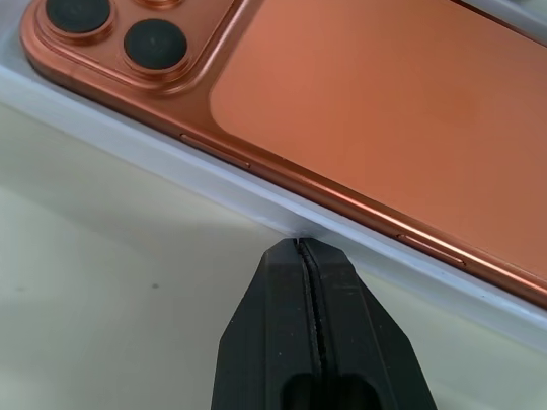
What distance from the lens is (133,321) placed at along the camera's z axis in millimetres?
91

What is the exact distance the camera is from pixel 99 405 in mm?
83

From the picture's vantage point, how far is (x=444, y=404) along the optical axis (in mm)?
100

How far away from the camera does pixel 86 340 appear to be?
0.287 feet

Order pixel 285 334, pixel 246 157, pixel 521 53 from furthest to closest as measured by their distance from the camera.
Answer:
1. pixel 521 53
2. pixel 246 157
3. pixel 285 334

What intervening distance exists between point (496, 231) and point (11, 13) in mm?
122

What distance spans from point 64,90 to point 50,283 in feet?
0.14

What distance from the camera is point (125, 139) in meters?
0.09

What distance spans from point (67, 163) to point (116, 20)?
0.04 metres

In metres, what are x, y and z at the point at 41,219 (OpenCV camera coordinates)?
(-0.056, 0.003, 0.095)

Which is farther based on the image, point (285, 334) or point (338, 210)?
point (338, 210)

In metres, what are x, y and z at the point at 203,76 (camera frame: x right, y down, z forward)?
(-0.016, -0.029, 0.090)

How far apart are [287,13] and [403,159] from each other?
4.7cm

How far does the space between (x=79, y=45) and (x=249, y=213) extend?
54 millimetres

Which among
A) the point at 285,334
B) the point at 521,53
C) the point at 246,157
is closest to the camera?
the point at 285,334

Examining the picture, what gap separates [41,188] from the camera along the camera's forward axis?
0.10 m

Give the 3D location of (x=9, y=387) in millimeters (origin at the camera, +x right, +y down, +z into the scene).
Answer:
(-56, 39, 82)

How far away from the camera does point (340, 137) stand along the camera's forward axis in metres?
0.09

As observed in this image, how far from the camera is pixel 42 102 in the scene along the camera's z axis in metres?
0.09

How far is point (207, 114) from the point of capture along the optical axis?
87 millimetres

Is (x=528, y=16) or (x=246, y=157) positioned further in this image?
(x=528, y=16)

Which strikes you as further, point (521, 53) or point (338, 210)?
point (521, 53)
